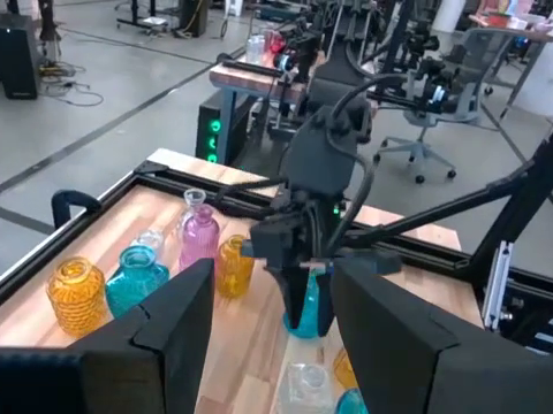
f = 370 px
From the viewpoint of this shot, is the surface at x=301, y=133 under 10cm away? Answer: No.
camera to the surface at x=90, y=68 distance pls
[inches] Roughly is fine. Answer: 158in.
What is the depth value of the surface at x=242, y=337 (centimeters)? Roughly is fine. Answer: 55cm.
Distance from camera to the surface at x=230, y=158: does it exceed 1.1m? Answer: Yes.
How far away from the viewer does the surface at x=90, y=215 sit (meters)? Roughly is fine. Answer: 0.69m.
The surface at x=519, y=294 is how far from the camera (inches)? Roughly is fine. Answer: 30in.
